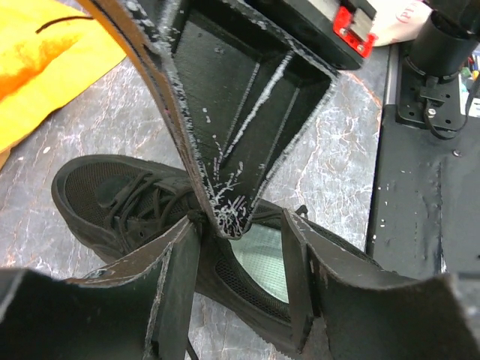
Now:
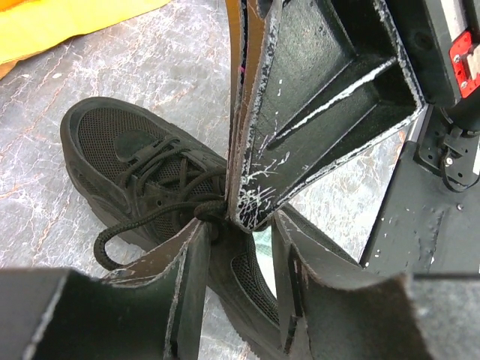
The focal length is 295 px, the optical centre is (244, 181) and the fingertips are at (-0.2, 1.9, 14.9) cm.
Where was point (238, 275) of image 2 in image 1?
[225, 279]
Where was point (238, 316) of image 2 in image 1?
[245, 319]
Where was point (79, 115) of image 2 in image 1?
[64, 178]
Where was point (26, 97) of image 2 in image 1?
[25, 176]
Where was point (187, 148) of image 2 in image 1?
[159, 178]
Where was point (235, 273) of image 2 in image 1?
[222, 278]
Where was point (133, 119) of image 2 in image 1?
[110, 167]
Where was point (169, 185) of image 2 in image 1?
[147, 216]
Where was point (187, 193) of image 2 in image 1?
[164, 219]
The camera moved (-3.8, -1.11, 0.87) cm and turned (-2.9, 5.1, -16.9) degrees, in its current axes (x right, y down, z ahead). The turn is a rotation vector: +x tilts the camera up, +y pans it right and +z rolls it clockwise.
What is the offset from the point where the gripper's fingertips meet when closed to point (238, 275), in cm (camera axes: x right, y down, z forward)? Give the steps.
Match in image 1: (225, 279)
Lens distortion: small
Without the rotation = (225, 279) rotated by (2.9, -5.1, 16.9) degrees = (174, 251)
Parallax in x = 174 - 238 = -64 px
Pixels from centre = 174 - 244 = -70 px
Depth = (focal length * move right - pixels from centre * move ahead) / parallax = (295 * (-3.8) - (-70) * 0.87) / (-64) = (-1121 - (-60.9)) / (-64) = -1060.1 / (-64) = 16.6 cm
Right of the camera = (x - centre x) * depth / focal length = (238 - 244) * 16.6 / 295 = -0.3 cm
Down from the camera = (y - centre y) * depth / focal length = (275 - 181) * 16.6 / 295 = 5.3 cm
From the fingertips = (right, down, depth) - fingertips = (-0.3, 5.3, 16.6) - (-0.2, 1.9, 14.9) = (-0.1, 3.4, 1.7) cm
Would the fingertips close on that exact spot? no
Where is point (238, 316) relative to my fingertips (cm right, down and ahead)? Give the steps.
Match in image 1: (245, 319)
Lens distortion: small
Without the rotation = (245, 319) rotated by (2.9, -5.1, 16.9) degrees = (182, 293)
Parallax in x = 182 - 238 = -56 px
Pixels from centre = 182 - 244 = -62 px
Depth = (focal length * move right - pixels from centre * move ahead) / parallax = (295 * (-3.8) - (-62) * 0.87) / (-56) = (-1121 - (-53.94)) / (-56) = -1067.06 / (-56) = 19.1 cm
Right of the camera = (x - centre x) * depth / focal length = (238 - 244) * 19.1 / 295 = -0.4 cm
Down from the camera = (y - centre y) * depth / focal length = (316 - 181) * 19.1 / 295 = 8.7 cm
From the fingertips = (right, down, depth) - fingertips = (-0.4, 8.7, 19.1) - (-0.2, 1.9, 14.9) = (-0.2, 6.8, 4.2) cm
Would the fingertips close on that exact spot? no
